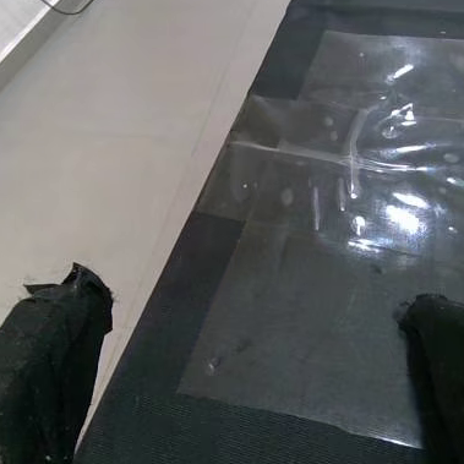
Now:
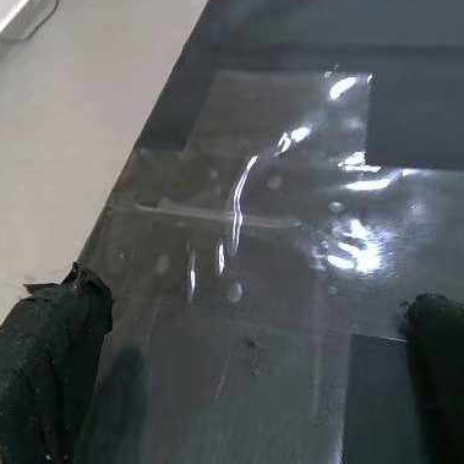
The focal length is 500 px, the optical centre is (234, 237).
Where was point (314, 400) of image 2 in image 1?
hidden
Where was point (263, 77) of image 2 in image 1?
[369, 38]
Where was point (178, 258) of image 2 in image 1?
[301, 192]
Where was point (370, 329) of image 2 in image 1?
out of view
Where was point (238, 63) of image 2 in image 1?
[342, 23]
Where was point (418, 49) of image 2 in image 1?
out of view
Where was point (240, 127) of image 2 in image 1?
[350, 82]
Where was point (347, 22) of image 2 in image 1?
out of view
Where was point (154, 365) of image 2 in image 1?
[290, 281]
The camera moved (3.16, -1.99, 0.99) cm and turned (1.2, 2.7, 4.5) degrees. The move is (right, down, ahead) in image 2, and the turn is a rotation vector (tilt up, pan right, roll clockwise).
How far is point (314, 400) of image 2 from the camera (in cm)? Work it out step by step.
Match in image 1: hidden, so can't triangulate
Depth: about 12.3 cm
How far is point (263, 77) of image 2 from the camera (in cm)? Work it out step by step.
Match in image 1: (369, 38)
Lens distortion: small
Corrected for the turn = (369, 38) rotated by (-1.2, -2.7, -4.5) degrees = (328, 43)
Shift in x = 328 - 263 = 65 px
Pixels from centre = 328 - 234 = 94 px
Depth = (focal length * move right - pixels from centre * move ahead) / shift = (500 * 3.16 - 94 * 0.99) / 65 = (1580 - 93.06) / 65 = 1486.94 / 65 = 22.9 cm
